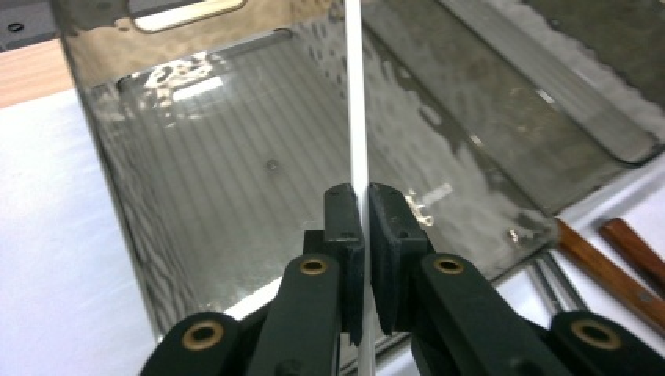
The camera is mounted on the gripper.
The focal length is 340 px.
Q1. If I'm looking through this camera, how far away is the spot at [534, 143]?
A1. 19.3 cm.

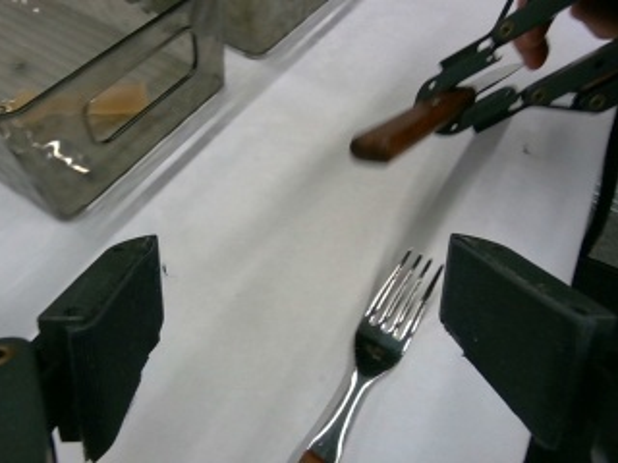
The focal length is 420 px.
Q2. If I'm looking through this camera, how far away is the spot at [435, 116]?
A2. 19.9 cm.

